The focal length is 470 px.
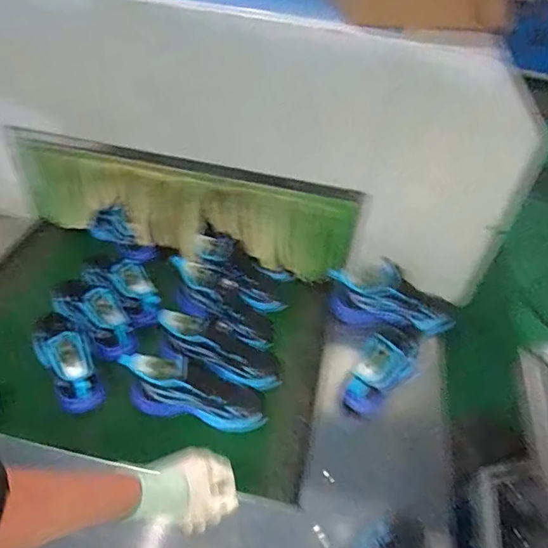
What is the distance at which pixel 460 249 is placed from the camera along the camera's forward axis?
102.9 centimetres

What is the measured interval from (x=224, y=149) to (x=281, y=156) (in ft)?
0.49

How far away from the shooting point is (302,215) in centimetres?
109.6

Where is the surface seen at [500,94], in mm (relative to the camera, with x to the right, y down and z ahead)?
(408, -324, 850)

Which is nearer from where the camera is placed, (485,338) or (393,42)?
(393,42)

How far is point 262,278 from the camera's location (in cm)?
112.3

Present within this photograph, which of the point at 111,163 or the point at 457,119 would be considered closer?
the point at 457,119

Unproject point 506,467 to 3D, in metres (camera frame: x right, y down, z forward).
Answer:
(0.434, 0.361, 0.881)

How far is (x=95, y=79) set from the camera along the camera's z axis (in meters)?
1.02

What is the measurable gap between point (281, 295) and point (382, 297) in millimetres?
239

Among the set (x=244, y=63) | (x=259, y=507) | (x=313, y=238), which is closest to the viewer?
(x=259, y=507)

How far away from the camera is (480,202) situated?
97.3 cm

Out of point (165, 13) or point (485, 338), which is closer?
point (165, 13)

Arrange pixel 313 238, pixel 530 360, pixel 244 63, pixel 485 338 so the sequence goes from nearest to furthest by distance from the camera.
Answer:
pixel 530 360, pixel 244 63, pixel 313 238, pixel 485 338

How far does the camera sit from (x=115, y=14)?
0.88m

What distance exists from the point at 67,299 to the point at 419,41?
34.10 inches

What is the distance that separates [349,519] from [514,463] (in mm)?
348

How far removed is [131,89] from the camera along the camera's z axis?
1.05 meters

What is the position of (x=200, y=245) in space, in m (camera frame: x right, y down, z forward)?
(-0.180, -0.070, 1.148)

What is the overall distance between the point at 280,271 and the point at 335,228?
172 mm

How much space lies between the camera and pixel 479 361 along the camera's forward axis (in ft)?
4.34

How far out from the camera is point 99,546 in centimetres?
75.0

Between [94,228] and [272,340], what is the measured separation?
0.55m
